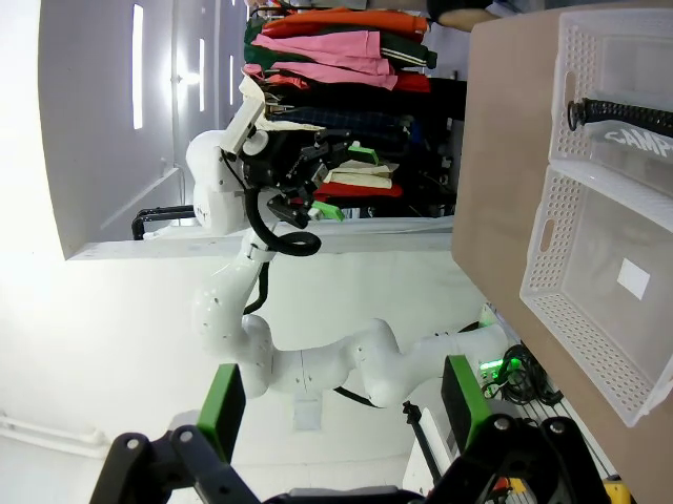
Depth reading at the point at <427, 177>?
roughly 2.67 metres
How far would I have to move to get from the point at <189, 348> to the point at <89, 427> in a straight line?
roughly 1.19 metres
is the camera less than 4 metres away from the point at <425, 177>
yes
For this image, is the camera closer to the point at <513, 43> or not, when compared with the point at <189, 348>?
yes
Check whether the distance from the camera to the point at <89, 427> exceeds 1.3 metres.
yes
